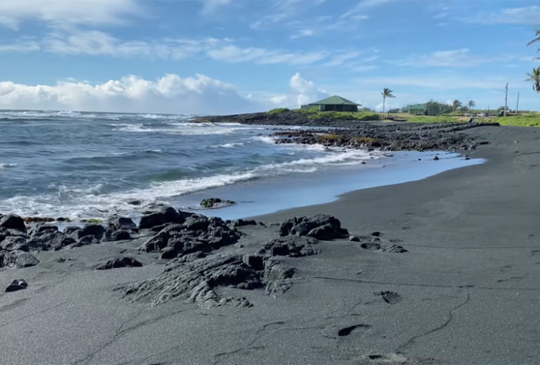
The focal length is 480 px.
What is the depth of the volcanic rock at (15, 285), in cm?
482.8
